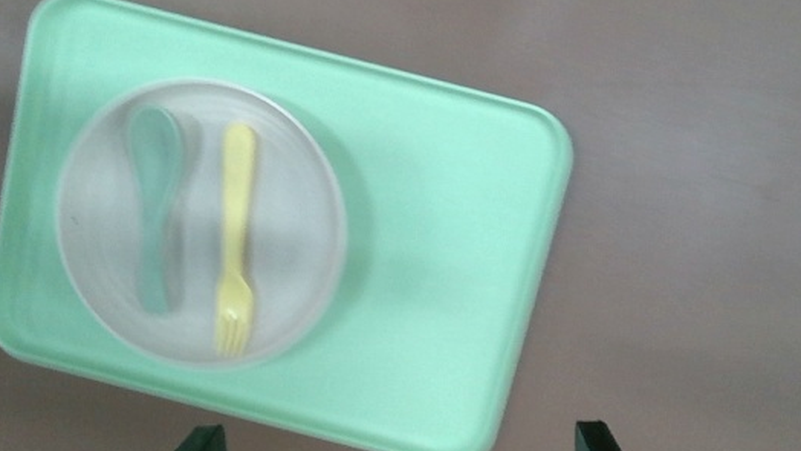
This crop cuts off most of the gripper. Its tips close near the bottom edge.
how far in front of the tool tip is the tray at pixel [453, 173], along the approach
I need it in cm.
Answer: Approx. 25.8 cm.
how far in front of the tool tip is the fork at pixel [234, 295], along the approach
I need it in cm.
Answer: Approx. 25.7 cm.
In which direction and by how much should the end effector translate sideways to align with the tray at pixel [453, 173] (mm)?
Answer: My estimate is 22 mm right.
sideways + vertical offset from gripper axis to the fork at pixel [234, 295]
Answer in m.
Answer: Aligning the claw with the fork at pixel [234, 295] in the gripper frame takes 0.134 m left and 0.026 m down.
